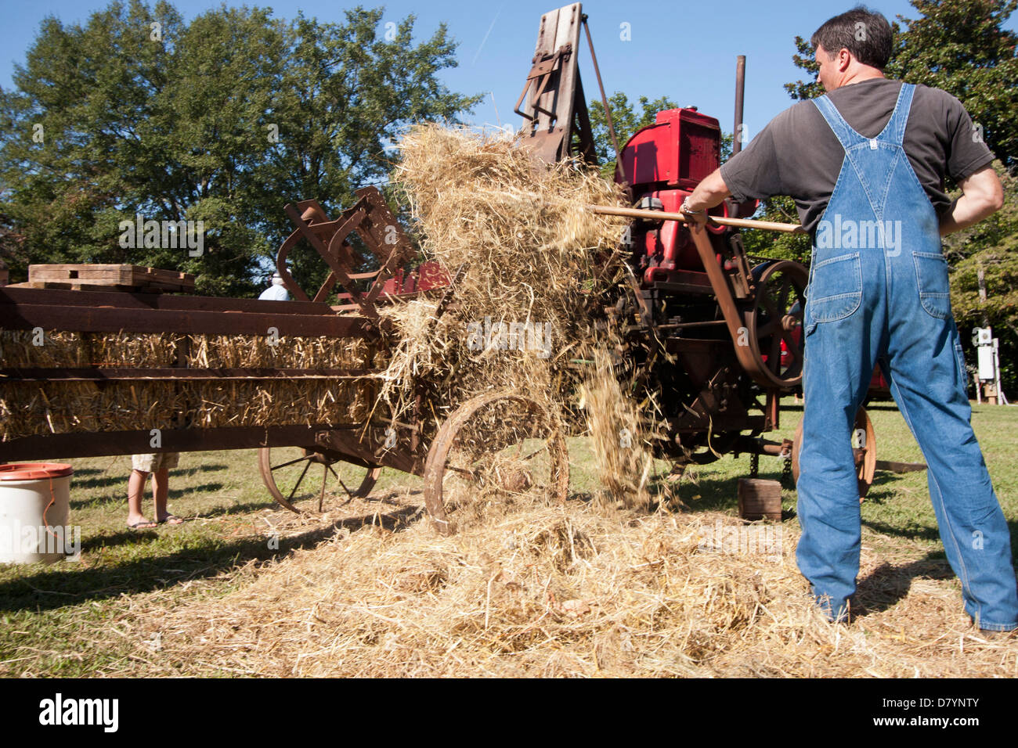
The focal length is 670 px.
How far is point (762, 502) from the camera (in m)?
4.730
